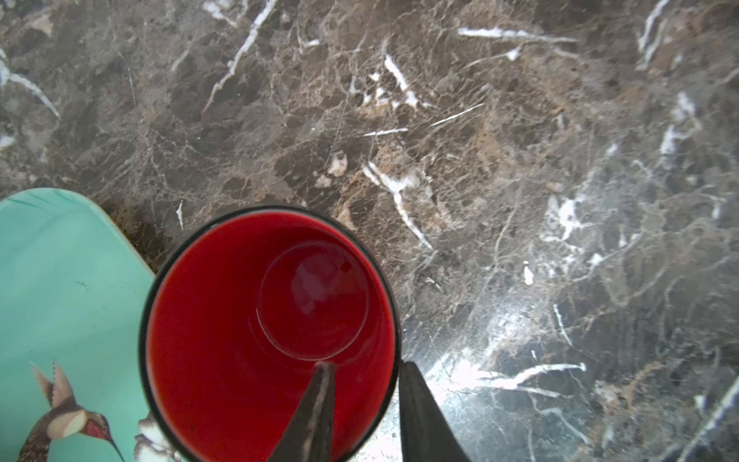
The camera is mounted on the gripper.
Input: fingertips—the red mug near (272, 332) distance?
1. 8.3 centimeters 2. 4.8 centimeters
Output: 1.
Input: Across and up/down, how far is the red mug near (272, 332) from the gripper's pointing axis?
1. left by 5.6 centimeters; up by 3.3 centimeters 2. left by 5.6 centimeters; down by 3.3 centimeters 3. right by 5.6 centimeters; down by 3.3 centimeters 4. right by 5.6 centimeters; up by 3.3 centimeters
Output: 2.
